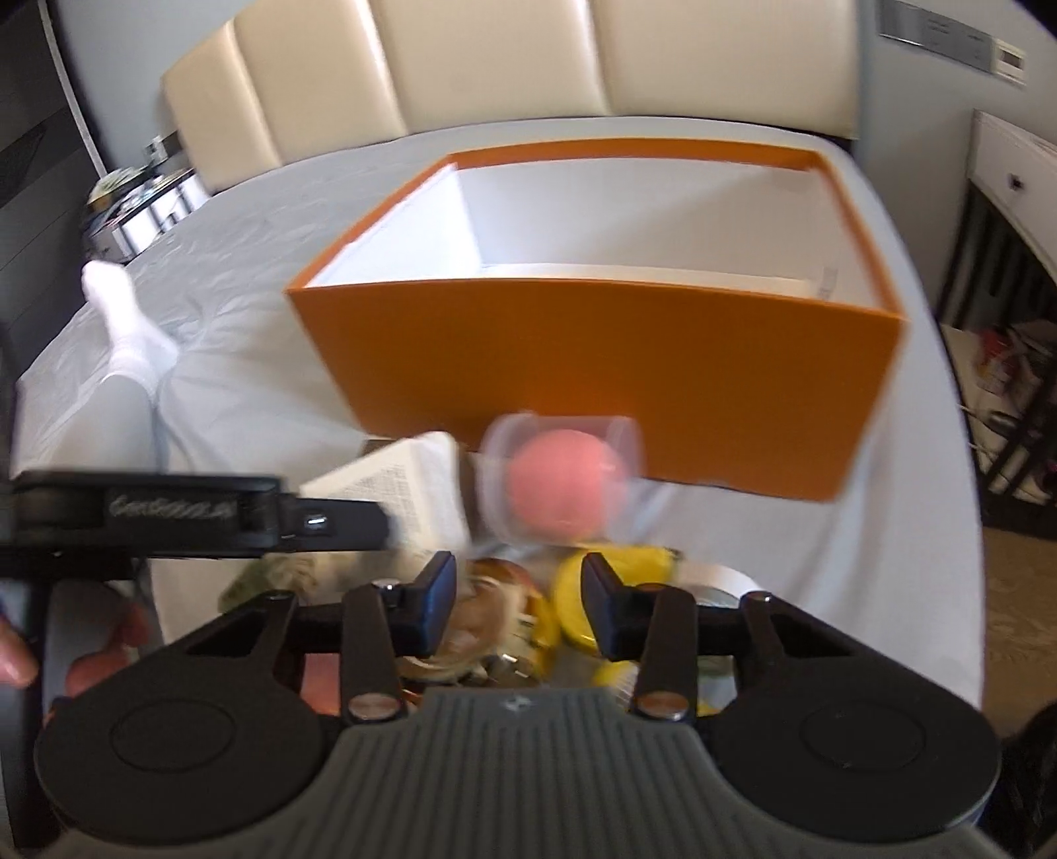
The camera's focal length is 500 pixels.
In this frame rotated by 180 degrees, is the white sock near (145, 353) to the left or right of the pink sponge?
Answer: Right.
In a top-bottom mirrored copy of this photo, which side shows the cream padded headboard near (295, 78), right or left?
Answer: Left.
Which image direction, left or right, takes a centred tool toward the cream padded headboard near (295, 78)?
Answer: Left.
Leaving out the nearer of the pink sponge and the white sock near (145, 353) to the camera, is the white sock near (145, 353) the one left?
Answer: Yes.
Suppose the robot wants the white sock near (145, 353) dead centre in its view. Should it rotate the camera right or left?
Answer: Left.
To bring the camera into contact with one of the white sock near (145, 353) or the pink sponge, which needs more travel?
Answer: The white sock.
